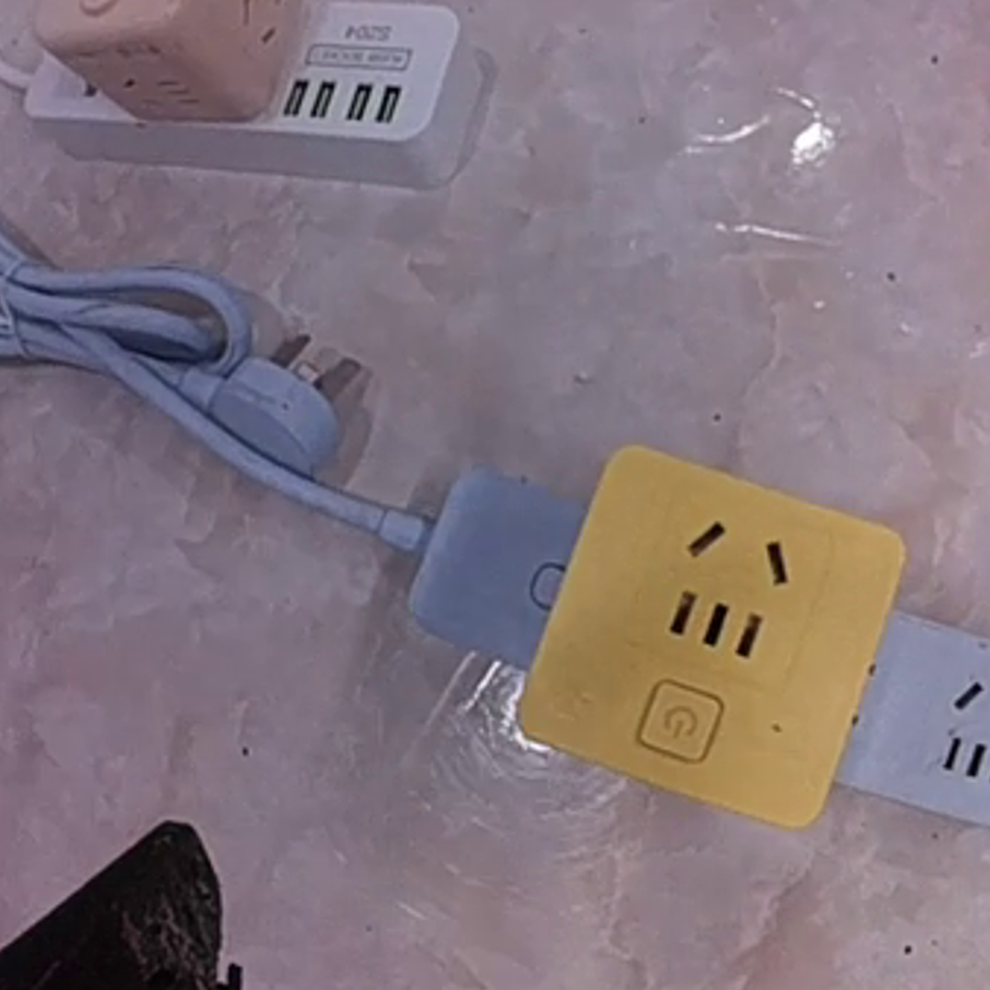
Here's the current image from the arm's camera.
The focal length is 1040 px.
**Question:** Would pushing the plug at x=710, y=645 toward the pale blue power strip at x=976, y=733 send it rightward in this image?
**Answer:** Yes.

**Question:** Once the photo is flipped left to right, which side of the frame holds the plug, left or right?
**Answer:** Left.

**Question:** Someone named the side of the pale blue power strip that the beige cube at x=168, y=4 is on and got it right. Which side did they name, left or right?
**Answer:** Left.

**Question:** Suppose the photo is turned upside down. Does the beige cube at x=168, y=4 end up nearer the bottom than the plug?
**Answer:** Yes.

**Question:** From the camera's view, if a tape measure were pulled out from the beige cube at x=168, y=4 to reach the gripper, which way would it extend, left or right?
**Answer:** Right.

